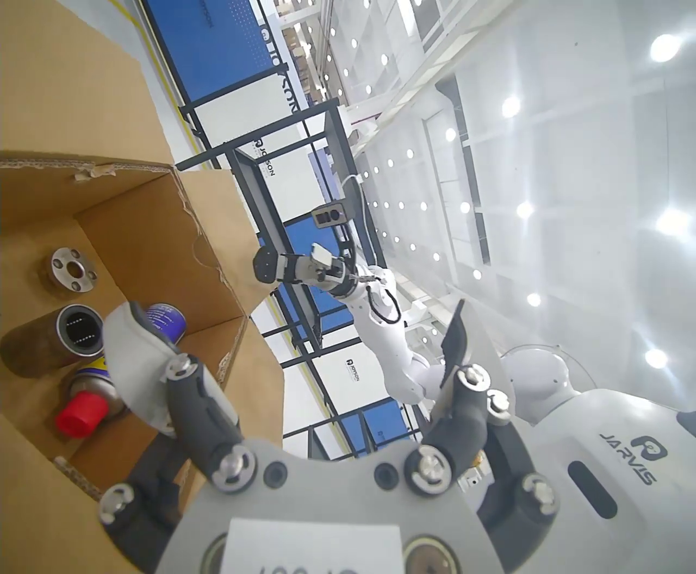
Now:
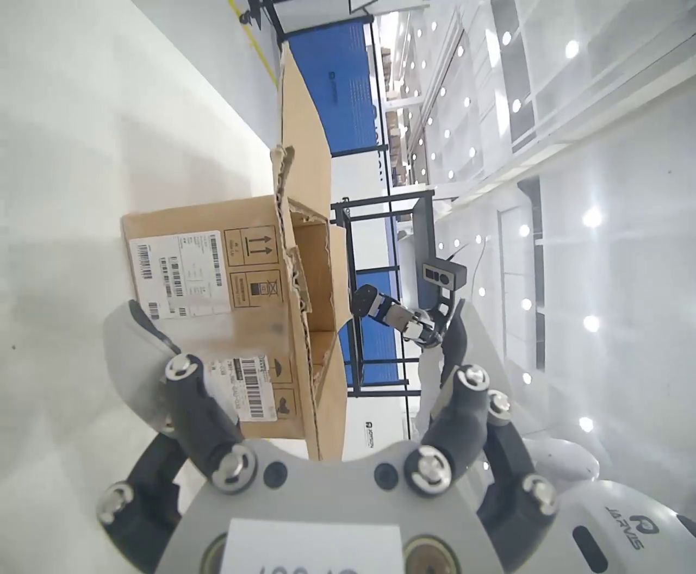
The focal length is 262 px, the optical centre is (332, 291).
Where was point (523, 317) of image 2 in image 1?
[464, 220]
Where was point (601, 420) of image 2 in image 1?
[548, 295]
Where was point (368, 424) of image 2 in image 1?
[349, 361]
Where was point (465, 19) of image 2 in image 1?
out of view
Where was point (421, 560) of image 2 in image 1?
on the gripper
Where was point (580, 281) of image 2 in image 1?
[510, 174]
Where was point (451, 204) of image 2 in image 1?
[376, 122]
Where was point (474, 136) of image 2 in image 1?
[383, 41]
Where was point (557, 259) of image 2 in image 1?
[486, 157]
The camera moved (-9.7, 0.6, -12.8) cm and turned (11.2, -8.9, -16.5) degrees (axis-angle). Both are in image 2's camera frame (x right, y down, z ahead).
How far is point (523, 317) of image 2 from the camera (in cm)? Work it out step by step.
Same point in image 1: (464, 220)
Lens distortion: small
Without the rotation = (464, 220) rotated by (-11.2, 8.9, 16.5) degrees = (525, 317)
Parallax in x = 525 - 523 = 2 px, too small to triangulate
Estimated depth ~ 480.9 cm
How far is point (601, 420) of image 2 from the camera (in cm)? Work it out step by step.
Same point in image 1: (548, 295)
Lens distortion: too large to triangulate
Estimated depth ~ 371.8 cm
